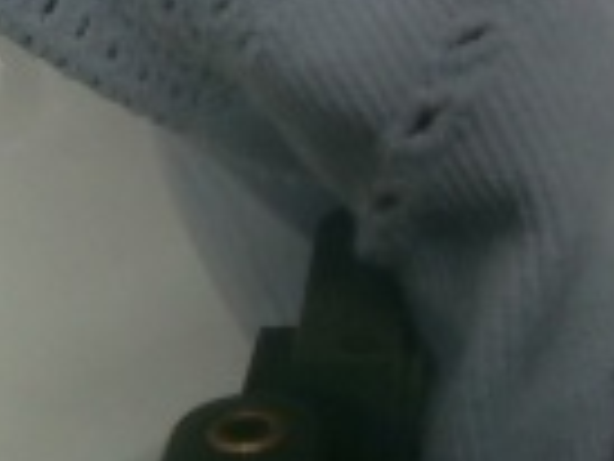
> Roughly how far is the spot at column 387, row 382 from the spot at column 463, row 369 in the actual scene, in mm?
They're about 8 mm apart.
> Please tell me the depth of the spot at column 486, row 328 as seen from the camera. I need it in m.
Estimated at 0.083 m.
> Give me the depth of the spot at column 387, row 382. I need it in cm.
Estimated at 7.9 cm.
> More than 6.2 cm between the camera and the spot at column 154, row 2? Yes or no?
Yes
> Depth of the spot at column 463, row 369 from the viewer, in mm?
Estimated at 83 mm.
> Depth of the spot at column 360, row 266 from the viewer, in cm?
Around 9.3 cm.
